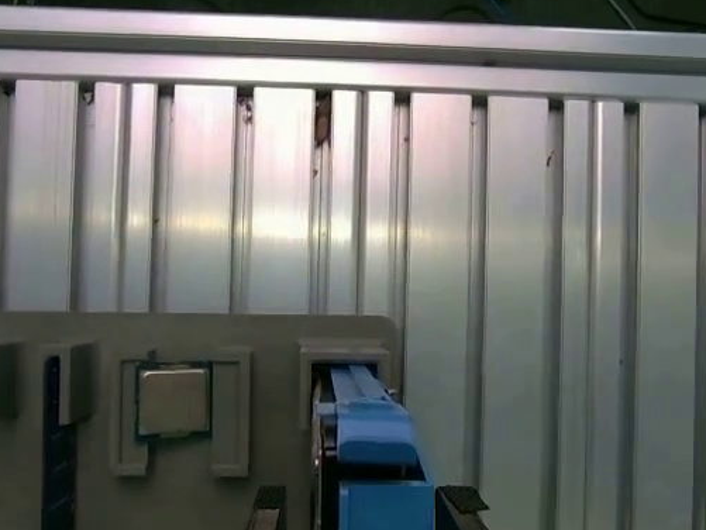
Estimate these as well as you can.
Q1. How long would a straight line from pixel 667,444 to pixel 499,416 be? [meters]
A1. 0.089

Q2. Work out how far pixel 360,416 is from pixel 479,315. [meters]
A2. 0.171

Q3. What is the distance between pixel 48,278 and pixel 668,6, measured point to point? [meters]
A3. 1.364

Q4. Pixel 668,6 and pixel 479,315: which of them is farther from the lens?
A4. pixel 668,6

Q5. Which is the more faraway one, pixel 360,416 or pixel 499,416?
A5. pixel 499,416

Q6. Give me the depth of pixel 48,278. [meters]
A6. 0.272

